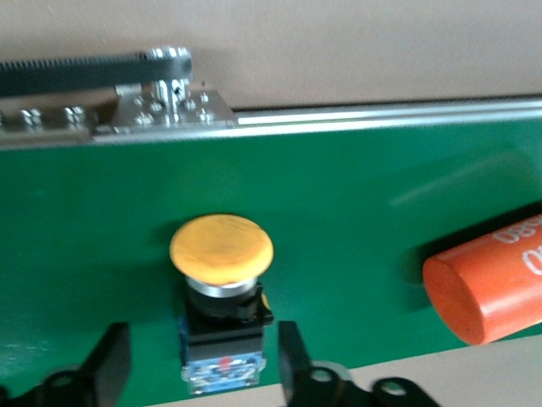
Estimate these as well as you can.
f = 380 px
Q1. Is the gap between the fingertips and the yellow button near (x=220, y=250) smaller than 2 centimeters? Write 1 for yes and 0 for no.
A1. 0

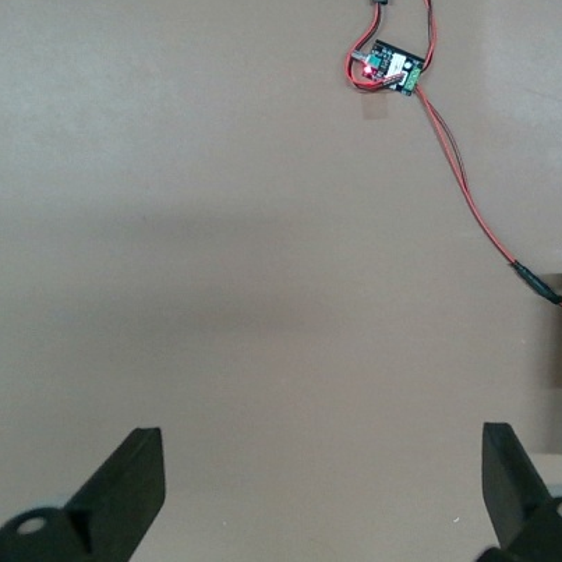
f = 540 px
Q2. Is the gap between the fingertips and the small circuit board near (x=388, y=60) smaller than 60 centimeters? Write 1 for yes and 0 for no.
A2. 1

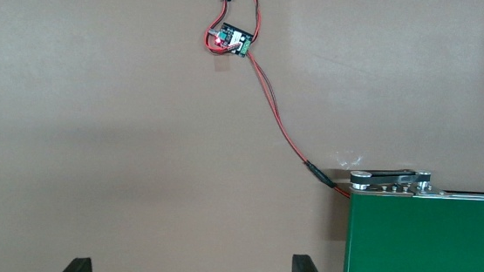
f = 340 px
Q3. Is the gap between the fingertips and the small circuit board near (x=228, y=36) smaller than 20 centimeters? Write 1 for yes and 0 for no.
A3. 0

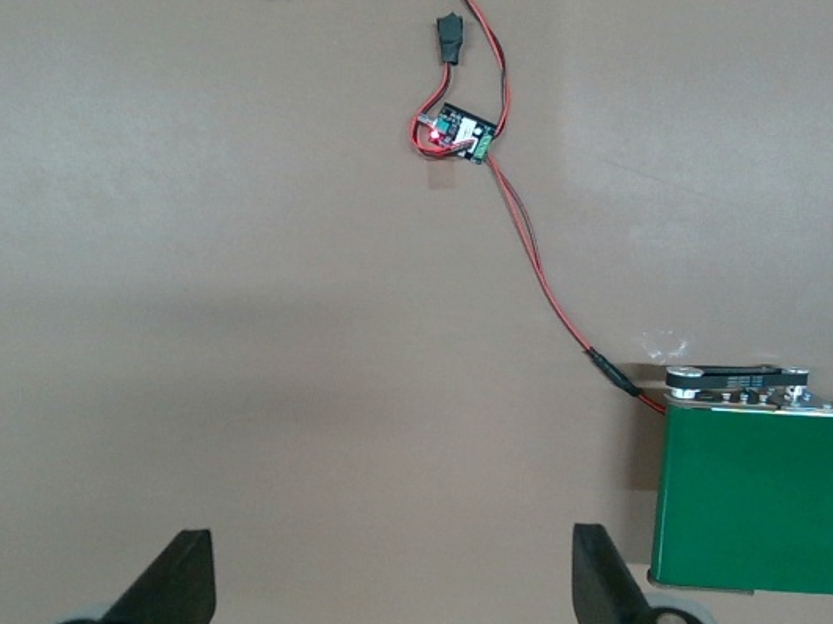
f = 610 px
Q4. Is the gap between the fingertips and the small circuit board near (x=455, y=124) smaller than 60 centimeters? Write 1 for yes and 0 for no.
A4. 1

